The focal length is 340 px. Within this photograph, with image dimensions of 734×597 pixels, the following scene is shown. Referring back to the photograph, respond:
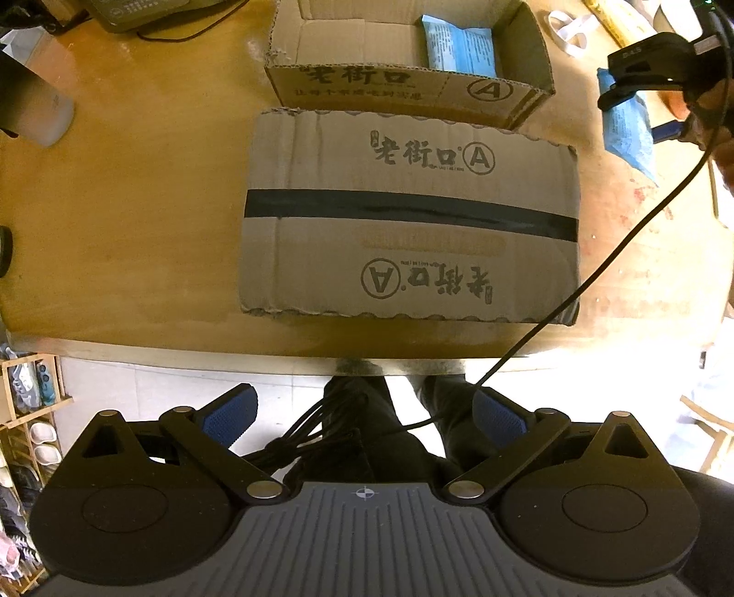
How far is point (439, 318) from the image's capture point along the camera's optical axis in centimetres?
20.0

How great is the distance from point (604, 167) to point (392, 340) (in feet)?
1.006

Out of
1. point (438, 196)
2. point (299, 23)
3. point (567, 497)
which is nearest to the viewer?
point (567, 497)

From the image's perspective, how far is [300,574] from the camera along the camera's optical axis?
3.9 cm

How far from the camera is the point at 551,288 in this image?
0.666ft

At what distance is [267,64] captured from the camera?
0.656ft

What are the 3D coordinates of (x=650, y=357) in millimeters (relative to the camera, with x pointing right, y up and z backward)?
(344, -58, -303)

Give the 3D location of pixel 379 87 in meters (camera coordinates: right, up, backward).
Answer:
(0.011, 0.176, -0.231)

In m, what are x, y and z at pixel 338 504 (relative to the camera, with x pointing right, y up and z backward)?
(-0.005, -0.036, -0.056)

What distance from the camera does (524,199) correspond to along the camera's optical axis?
0.199 meters

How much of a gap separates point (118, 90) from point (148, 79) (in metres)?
0.047

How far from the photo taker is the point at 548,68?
0.204 meters

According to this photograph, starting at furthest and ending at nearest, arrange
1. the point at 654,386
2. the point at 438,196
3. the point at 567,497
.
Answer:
1. the point at 654,386
2. the point at 438,196
3. the point at 567,497

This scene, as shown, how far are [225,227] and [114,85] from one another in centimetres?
27.1

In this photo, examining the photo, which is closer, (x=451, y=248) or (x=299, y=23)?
(x=451, y=248)

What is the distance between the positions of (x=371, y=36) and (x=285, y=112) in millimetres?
185

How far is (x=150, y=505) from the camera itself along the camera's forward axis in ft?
0.157

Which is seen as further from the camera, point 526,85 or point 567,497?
point 526,85

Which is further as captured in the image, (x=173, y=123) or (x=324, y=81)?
(x=173, y=123)

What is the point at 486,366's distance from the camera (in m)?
0.296

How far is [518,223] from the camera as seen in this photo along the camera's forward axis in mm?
200

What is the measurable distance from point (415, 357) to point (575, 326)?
0.555 feet

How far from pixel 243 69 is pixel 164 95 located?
3.63 inches
